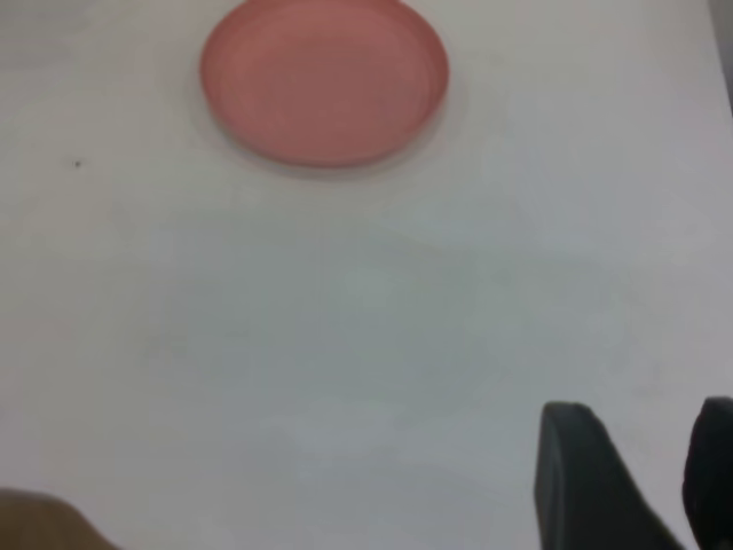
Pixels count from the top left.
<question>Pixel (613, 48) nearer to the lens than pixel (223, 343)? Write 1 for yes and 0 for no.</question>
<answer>0</answer>
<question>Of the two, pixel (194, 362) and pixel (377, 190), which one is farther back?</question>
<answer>pixel (377, 190)</answer>
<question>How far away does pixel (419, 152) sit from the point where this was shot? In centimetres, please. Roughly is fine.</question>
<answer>55 centimeters</answer>
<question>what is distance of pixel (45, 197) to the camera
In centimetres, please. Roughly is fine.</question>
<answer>52 centimeters</answer>
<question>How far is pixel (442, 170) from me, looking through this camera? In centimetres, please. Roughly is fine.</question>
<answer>55 centimeters</answer>
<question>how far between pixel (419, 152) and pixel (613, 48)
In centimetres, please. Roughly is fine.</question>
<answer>21 centimeters</answer>
